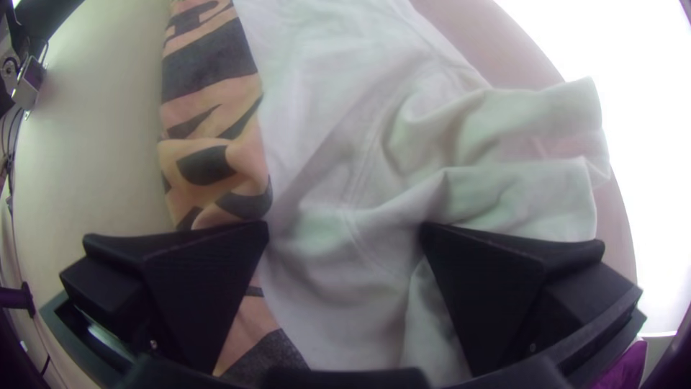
Operator: Which one is less deep in the scene, the surface at (427, 144) or the surface at (430, 329)?
[A] the surface at (427, 144)
[B] the surface at (430, 329)
Robot: B
Operator: Find the depth of the surface at (434, 13).
[A] 19cm
[B] 43cm
[C] 28cm
[D] 12cm
Robot: A
Operator: Looking at this photo, what's the depth of the surface at (309, 243)?
[A] 17cm
[B] 10cm
Robot: B
Operator: Measure the straight-line distance from the surface at (434, 13) to the surface at (323, 39).
[A] 6cm
[B] 3cm
[C] 28cm
[D] 13cm
Robot: D
Operator: Find out if the surface at (489, 130) is farther than 20cm from the camera
[A] No
[B] Yes
Robot: A
